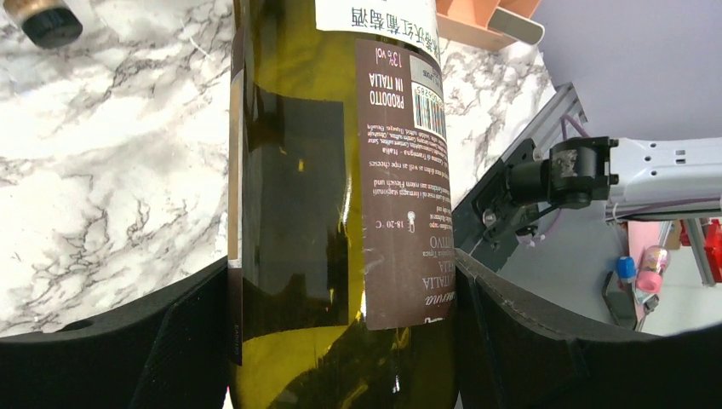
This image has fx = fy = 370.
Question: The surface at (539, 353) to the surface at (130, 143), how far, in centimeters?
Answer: 31.4 cm

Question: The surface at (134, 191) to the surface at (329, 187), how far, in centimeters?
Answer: 25.4 cm

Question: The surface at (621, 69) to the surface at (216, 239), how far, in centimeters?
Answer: 72.8 cm

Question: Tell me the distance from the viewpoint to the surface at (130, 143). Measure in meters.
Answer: 0.283 m

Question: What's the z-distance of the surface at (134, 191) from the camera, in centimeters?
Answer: 28.3 cm

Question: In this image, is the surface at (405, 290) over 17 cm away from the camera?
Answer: No

